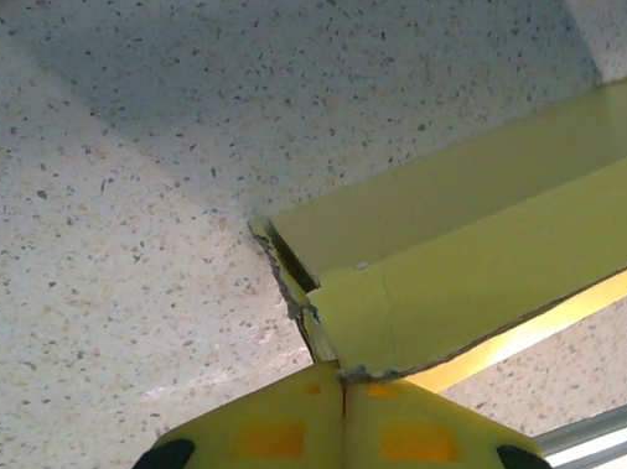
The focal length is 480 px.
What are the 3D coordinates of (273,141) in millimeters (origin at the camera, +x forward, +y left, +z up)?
(226, 19, 44)

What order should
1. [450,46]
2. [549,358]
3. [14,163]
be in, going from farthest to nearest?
[549,358], [450,46], [14,163]

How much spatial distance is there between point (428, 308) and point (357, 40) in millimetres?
167

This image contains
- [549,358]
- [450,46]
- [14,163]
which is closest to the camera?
[14,163]

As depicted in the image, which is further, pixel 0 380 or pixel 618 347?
pixel 618 347

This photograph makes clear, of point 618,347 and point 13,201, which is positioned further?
point 618,347

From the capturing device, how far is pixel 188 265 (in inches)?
9.00

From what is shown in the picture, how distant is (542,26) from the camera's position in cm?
24.0

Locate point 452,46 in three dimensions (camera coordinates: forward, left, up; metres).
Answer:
(0.234, -0.070, 0.094)

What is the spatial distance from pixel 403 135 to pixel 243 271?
0.337ft

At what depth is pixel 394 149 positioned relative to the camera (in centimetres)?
23.7

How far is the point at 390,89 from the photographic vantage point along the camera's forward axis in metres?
0.232

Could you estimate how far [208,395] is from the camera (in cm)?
24.0

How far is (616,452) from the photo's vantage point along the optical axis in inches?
11.49

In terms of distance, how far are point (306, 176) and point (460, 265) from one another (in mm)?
135

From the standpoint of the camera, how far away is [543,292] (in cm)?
9.8

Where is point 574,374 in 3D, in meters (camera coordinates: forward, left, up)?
(0.277, -0.153, -0.082)

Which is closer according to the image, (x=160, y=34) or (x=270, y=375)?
(x=160, y=34)

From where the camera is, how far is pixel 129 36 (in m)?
0.209

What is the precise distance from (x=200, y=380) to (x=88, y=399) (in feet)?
0.165

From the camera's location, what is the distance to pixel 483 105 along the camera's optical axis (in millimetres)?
242

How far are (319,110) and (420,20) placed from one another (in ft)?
0.222

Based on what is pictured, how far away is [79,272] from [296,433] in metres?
0.182
